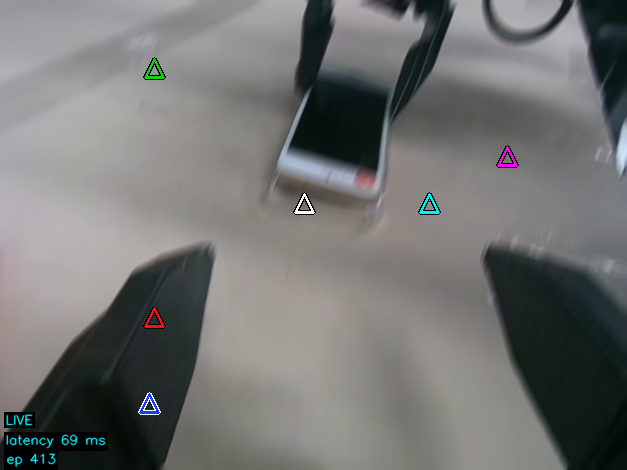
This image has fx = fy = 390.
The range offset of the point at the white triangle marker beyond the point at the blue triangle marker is 0.13m.
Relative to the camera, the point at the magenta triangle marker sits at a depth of 0.24m.
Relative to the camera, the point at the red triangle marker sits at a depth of 0.07m.
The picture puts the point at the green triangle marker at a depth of 0.28m.
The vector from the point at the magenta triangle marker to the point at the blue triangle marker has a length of 0.24m.
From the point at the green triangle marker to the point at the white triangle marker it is 0.18m.
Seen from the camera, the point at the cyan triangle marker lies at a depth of 0.20m.
